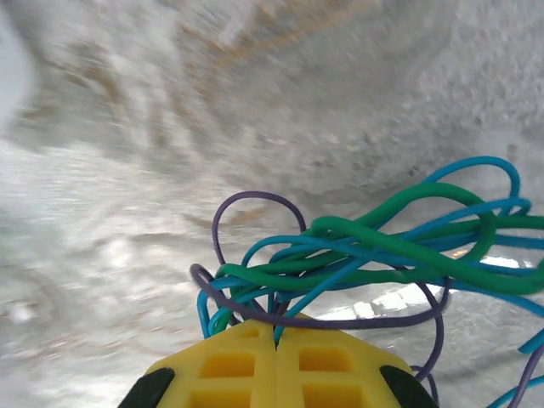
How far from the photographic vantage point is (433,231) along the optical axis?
0.290 ft

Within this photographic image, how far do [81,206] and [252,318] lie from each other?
135 millimetres

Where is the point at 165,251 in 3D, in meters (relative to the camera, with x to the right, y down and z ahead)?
(-0.052, 0.022, 0.159)

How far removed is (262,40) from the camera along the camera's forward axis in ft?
0.357

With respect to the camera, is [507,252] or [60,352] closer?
[507,252]

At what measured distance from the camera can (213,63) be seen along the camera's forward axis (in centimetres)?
11.8

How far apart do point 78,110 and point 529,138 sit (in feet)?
0.567

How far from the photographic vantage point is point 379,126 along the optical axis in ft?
0.340

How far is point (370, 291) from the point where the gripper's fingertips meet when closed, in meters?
0.047

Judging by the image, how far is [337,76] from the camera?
10.4cm

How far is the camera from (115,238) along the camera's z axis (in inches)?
6.73

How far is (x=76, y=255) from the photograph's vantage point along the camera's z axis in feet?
0.622

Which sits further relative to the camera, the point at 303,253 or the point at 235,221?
the point at 235,221

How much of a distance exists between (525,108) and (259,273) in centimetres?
8.3

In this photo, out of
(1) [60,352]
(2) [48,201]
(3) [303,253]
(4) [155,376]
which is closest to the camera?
(4) [155,376]

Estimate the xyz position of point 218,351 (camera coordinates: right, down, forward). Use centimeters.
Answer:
(-1.2, 3.2, 7.1)

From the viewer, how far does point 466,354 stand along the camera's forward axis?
0.117 m

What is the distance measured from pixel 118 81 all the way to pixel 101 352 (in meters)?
0.173

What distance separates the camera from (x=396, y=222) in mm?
111

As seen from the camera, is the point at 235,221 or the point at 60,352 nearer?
the point at 235,221

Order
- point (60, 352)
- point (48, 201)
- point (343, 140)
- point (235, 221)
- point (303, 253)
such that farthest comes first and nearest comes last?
point (60, 352) > point (48, 201) > point (235, 221) > point (343, 140) > point (303, 253)

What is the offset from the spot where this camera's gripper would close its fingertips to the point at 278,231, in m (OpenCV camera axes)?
(0.001, -0.025, 0.038)

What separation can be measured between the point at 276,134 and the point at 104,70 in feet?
0.266

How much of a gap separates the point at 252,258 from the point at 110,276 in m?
0.094

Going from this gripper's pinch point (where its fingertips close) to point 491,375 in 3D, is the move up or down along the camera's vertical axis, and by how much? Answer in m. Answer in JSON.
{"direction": "down", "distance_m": 0.025}

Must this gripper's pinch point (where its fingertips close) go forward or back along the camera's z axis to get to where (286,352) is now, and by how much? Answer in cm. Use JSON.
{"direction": "back", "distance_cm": 2.5}

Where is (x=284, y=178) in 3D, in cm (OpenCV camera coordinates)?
(0.4, -0.9, 12.2)
